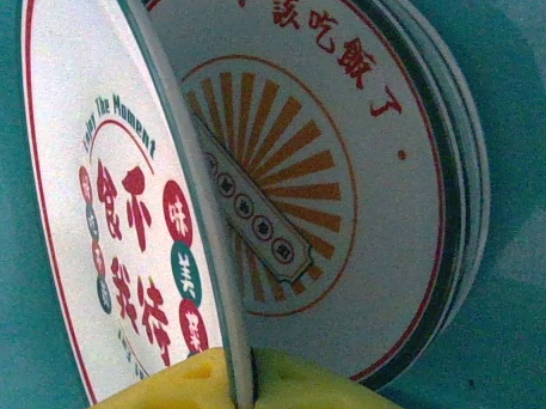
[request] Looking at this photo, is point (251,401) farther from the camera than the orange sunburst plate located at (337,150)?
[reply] no
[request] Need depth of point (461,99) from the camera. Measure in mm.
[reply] It's about 142 mm away.
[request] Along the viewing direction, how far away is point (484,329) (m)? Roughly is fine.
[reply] Approximately 0.18 m.
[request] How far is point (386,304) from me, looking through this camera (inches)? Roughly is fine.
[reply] Its depth is about 6 in.
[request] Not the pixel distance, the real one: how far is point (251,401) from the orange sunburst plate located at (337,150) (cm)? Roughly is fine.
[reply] The distance is about 10 cm.
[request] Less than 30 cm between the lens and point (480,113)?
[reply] yes
